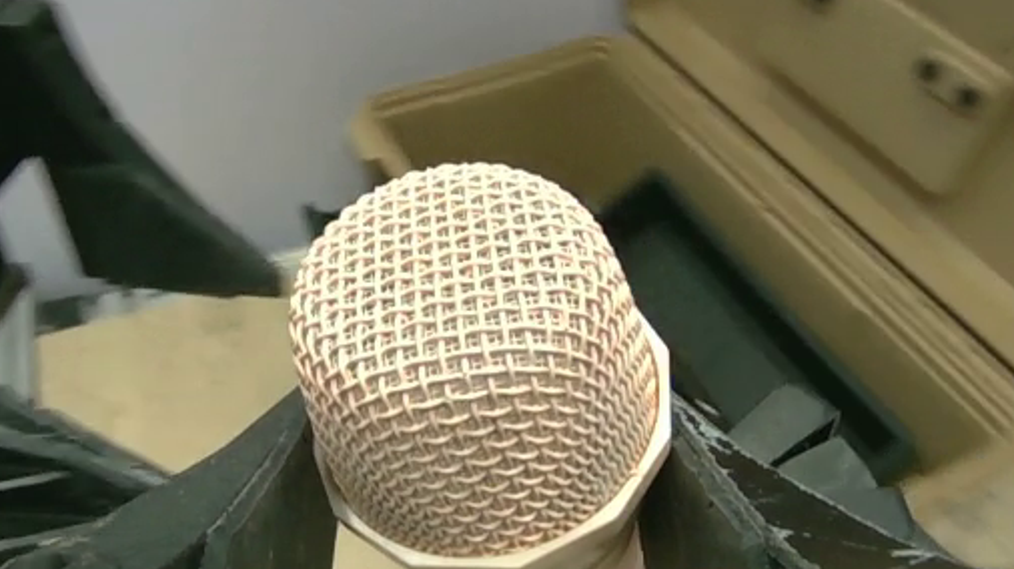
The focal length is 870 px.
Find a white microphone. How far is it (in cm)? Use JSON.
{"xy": [479, 351], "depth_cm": 9.7}
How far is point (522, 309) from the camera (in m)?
0.098
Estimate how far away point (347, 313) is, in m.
0.103
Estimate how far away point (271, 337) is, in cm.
70.4
